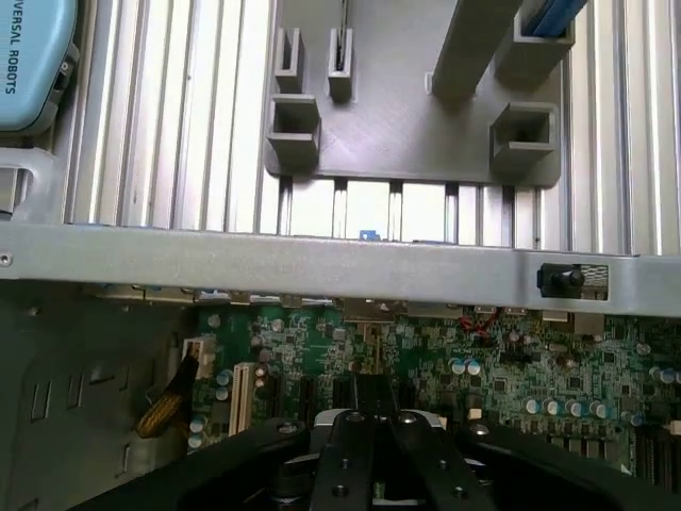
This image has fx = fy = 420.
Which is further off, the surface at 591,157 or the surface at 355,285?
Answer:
The surface at 591,157.
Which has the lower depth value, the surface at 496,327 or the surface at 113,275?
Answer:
The surface at 113,275.
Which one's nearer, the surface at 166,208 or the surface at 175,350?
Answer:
The surface at 175,350.
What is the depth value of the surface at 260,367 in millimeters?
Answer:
Around 261 millimeters.
